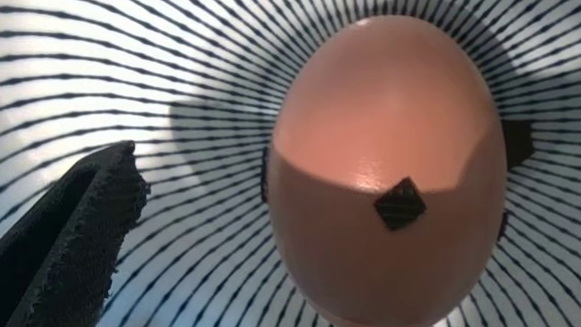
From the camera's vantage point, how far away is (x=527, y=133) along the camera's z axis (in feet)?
0.450

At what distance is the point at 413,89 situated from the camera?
103 mm

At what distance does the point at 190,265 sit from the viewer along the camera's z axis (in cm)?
17.0

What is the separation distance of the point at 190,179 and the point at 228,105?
23 mm

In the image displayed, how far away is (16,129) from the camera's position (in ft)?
0.470

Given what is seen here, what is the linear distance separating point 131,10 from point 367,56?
5.2 centimetres

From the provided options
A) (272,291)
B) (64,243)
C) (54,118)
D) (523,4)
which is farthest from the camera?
(272,291)

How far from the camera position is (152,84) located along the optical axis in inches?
5.57

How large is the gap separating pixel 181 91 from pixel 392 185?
0.192ft

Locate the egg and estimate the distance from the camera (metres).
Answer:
(386,177), 0.102 metres

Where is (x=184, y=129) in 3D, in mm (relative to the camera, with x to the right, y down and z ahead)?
(-23, -7, 148)

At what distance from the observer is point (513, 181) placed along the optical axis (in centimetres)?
14.3

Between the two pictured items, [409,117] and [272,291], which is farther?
[272,291]

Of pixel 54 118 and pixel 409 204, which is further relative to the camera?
pixel 54 118

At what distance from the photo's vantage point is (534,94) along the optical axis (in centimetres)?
13.2

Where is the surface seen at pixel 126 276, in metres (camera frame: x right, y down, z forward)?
(-0.042, 0.029, 0.167)

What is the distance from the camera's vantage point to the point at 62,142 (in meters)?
0.149

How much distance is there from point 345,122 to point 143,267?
0.283 feet
